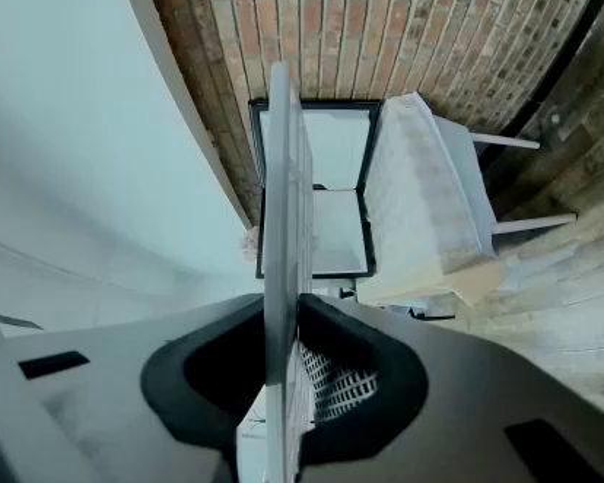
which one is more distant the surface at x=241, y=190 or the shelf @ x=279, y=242 the surface at x=241, y=190
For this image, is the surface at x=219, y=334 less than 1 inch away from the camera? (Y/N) N
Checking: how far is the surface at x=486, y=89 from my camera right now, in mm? approximately 575 millimeters
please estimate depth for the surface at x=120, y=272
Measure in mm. approximately 2153 millimeters
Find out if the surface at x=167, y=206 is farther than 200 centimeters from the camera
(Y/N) N
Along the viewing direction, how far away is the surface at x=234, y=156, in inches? approximately 38.0 inches
